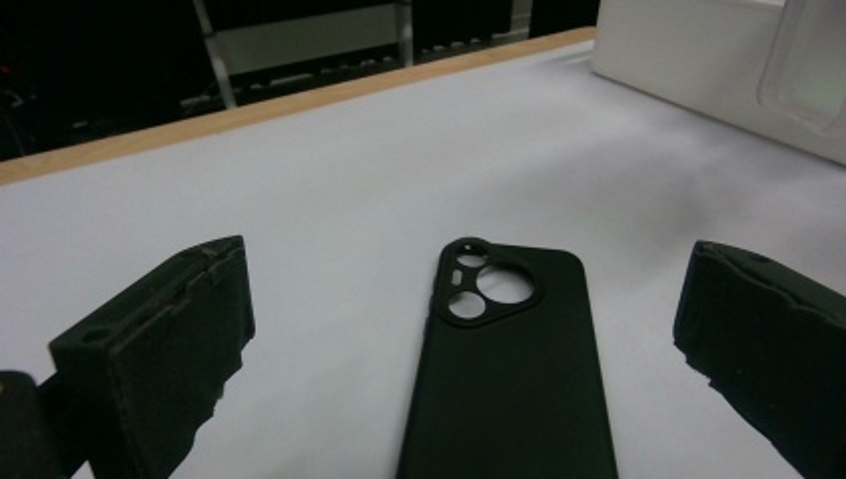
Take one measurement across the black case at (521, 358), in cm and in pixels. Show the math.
Actual size ~ 7.6 cm
Edge pixels: (420, 358), (597, 358)
Size in the image = 597 - 420 = 177 px
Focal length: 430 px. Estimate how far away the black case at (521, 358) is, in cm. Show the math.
Depth = focal length * actual size / size in the image = 430 * 7.6 / 177 = 18.5 cm
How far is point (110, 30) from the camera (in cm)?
136.6
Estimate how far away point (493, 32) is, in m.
2.593
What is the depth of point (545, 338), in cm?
19.4
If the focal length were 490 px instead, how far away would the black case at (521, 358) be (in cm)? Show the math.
Depth = focal length * actual size / size in the image = 490 * 7.6 / 177 = 21.0 cm
